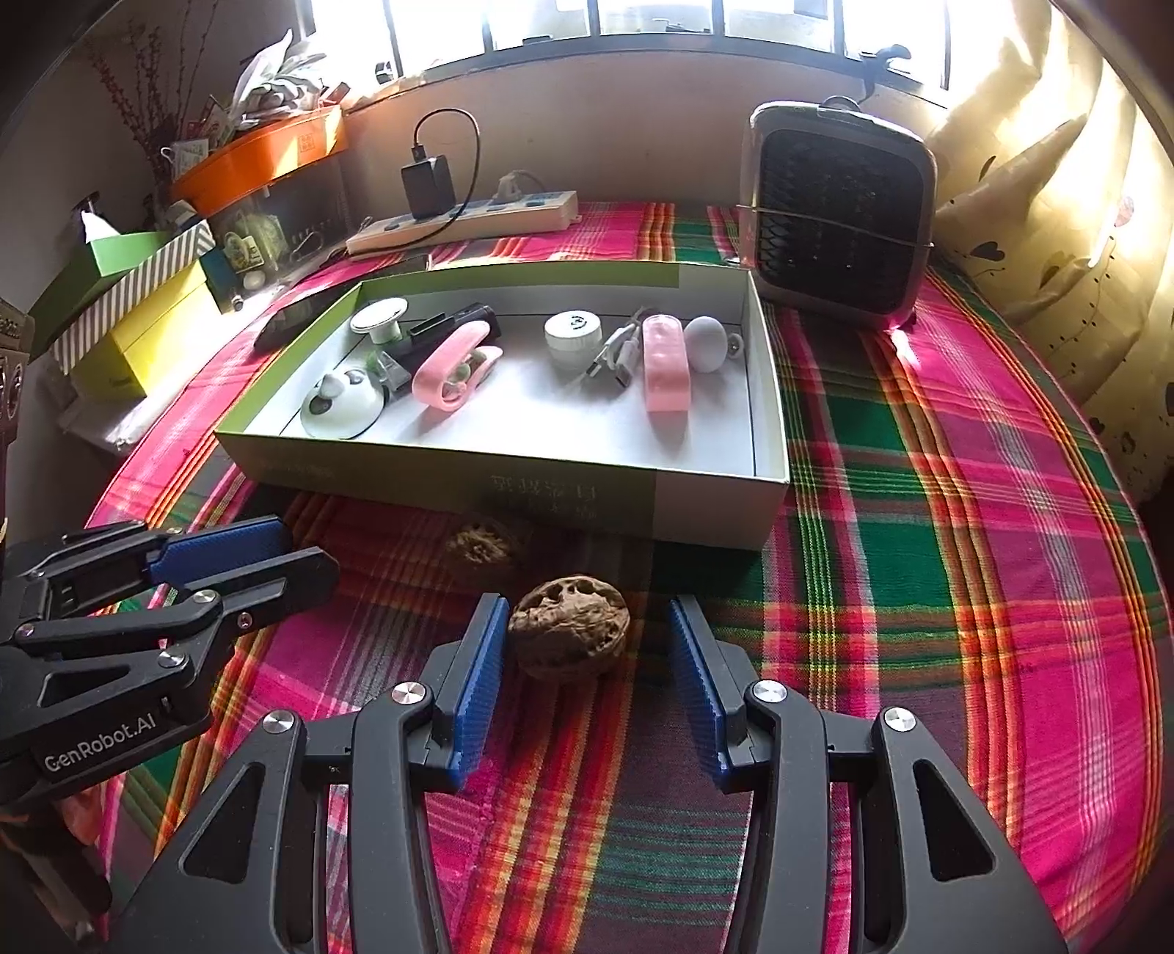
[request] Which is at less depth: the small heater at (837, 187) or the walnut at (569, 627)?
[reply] the walnut
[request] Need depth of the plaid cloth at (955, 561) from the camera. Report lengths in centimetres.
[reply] about 12.7 centimetres
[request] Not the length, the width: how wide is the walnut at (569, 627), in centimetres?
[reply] about 3.1 centimetres
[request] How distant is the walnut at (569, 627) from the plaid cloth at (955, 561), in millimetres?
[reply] about 146 millimetres
